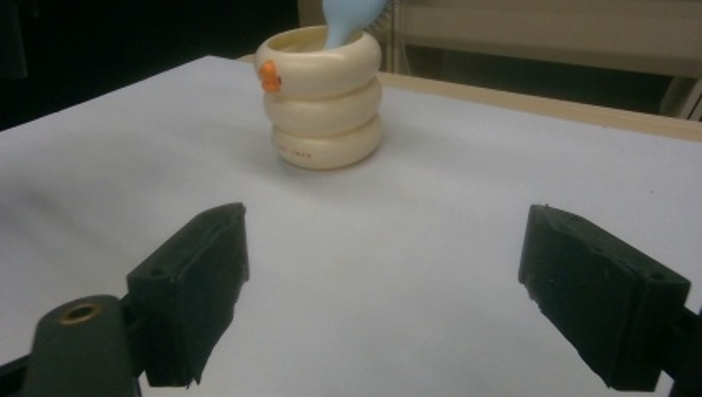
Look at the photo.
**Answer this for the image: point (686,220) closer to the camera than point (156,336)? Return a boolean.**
False

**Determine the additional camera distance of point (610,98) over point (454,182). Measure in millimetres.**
1416 millimetres.

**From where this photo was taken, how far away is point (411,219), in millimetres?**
261 millimetres.

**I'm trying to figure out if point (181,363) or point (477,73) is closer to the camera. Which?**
Point (181,363).

